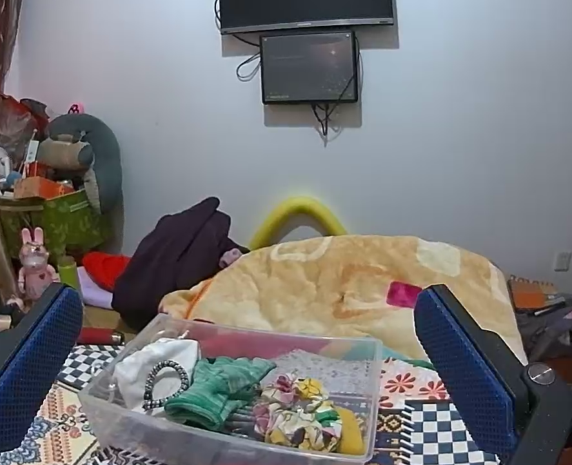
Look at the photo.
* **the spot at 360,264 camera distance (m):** 0.929
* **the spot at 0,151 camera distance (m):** 1.659
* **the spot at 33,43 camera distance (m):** 1.758
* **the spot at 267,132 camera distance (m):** 1.682
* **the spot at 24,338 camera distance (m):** 0.083
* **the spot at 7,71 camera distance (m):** 1.744
